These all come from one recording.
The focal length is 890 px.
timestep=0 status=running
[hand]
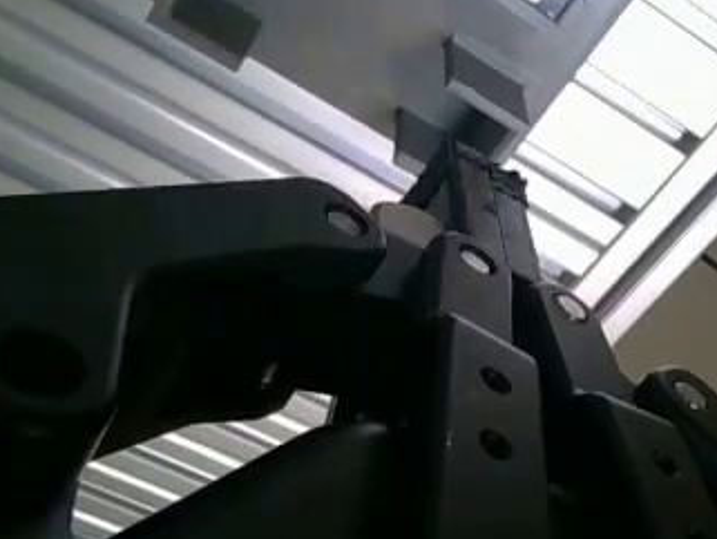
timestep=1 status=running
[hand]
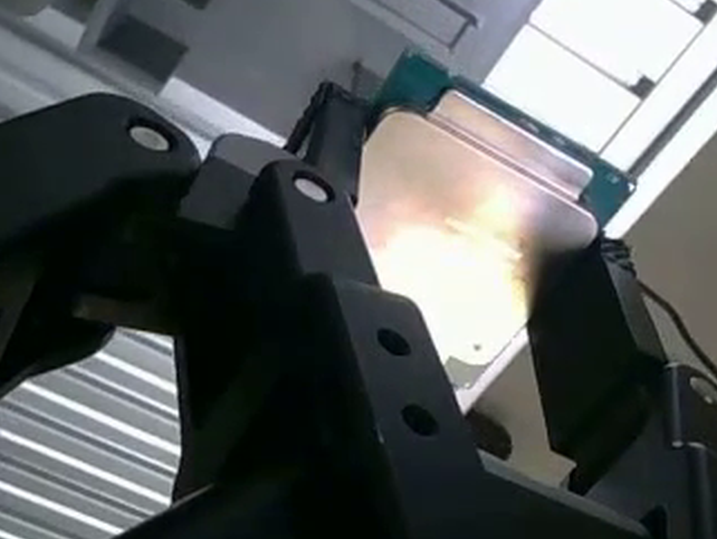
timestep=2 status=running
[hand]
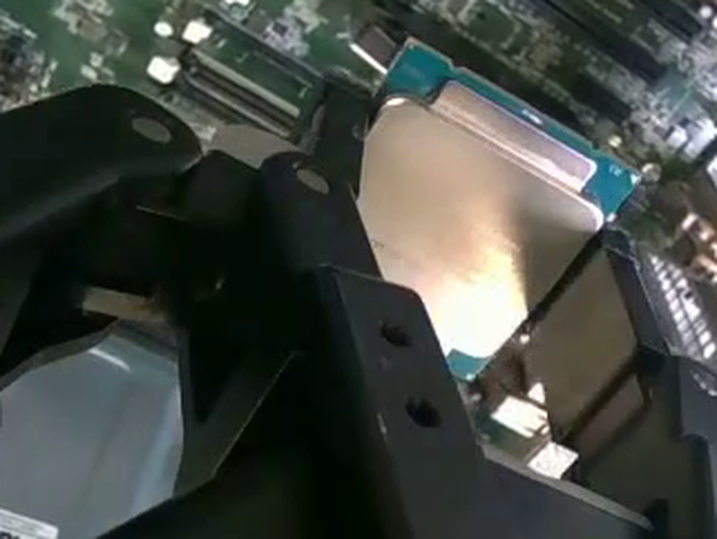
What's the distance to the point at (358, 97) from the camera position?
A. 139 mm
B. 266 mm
A.
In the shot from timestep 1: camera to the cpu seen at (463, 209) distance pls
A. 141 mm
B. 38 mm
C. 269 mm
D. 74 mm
A.
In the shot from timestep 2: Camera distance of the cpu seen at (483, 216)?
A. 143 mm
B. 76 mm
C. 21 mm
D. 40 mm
A.
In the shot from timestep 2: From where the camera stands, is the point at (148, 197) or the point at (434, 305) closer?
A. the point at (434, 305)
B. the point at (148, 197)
B.
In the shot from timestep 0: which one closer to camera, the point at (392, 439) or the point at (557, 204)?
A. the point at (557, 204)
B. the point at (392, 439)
B.
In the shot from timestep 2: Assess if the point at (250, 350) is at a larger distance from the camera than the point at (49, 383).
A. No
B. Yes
A.
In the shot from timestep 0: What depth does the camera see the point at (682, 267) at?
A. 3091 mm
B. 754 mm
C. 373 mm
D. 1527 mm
C.
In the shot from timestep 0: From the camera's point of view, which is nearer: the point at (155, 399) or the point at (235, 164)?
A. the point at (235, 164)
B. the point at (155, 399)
B.
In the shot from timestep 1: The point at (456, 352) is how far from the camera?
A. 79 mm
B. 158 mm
B.
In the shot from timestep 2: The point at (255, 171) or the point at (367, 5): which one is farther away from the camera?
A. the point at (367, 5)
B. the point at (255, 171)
A.
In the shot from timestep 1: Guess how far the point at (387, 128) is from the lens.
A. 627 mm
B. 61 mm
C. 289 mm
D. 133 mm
D.
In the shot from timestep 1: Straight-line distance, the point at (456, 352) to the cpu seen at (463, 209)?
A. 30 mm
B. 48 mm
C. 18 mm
A.
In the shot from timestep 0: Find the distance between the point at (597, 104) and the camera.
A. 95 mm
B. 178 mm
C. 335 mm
C.
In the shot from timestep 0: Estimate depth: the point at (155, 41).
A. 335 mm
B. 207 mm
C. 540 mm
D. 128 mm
A.
